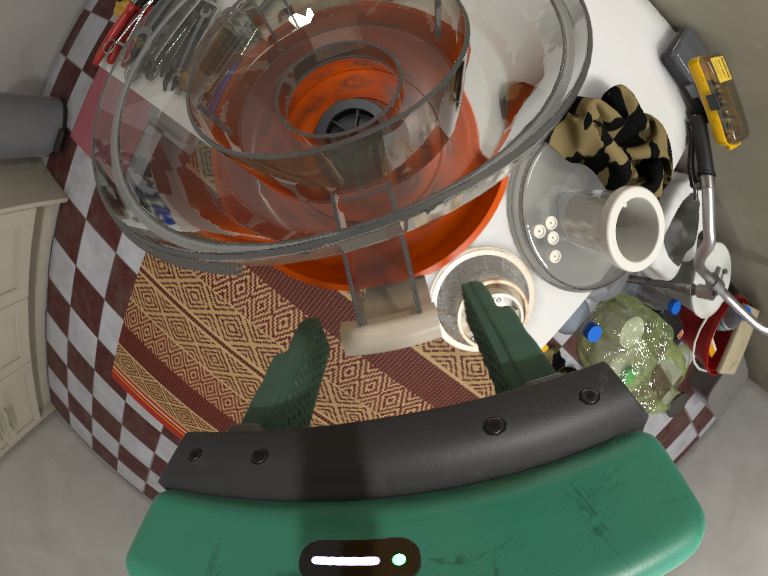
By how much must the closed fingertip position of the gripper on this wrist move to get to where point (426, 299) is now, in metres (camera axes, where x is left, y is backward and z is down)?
(-0.021, -0.033, -0.008)

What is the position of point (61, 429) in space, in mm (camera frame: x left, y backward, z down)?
(2028, -1075, 890)

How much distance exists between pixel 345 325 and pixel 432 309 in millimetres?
39

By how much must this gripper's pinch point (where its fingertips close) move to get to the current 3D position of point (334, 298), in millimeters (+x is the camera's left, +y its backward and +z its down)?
(129, -633, 12)

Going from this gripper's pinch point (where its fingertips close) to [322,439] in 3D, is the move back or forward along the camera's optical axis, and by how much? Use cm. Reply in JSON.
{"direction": "back", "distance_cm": 9.0}

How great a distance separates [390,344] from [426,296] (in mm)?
63

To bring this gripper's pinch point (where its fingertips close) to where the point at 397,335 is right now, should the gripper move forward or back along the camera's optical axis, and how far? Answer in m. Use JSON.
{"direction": "back", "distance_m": 0.019}

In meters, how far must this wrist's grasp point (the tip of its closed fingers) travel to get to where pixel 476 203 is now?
0.104

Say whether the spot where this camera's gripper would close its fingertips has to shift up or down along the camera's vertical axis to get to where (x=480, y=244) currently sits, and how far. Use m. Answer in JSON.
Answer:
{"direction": "up", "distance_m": 0.063}

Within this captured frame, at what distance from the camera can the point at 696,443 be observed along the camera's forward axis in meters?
0.942

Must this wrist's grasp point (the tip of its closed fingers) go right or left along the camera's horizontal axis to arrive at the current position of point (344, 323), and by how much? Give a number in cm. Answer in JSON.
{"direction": "left", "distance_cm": 2.2}

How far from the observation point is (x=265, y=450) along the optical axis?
0.200ft

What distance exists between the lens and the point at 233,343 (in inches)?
33.14

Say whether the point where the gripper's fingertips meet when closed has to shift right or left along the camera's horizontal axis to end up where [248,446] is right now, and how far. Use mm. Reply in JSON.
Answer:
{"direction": "left", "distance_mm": 36}

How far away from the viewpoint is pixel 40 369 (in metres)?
0.953

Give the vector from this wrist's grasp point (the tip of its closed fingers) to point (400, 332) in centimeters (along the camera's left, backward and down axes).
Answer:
(-0.3, 2.0, 0.4)

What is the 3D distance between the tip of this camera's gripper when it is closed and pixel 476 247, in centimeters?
21.2

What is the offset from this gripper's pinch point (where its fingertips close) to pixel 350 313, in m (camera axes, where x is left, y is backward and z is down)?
(0.089, -0.643, 0.050)

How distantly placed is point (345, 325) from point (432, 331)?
0.127 feet

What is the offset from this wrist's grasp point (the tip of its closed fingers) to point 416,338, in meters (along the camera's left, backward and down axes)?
(-0.010, 0.019, 0.007)
